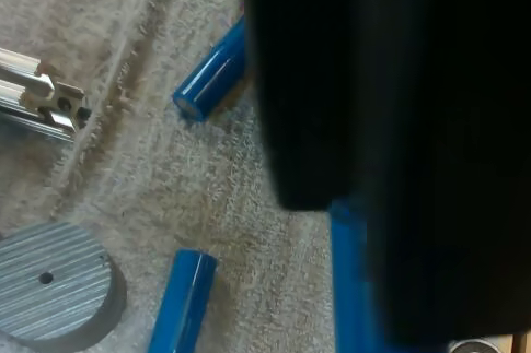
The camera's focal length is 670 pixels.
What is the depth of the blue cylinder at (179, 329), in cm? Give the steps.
Real size ≈ 1.7 cm
Opposite edges: (156, 323), (197, 335)
Apparent size = √((197 - 156)² + (335 - 323)²) = 43 px
Depth = focal length · real size / apparent size = 670 · 1.7 / 43 = 26.5 cm
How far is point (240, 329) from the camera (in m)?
0.29
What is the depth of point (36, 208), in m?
0.30
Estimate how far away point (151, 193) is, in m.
0.31
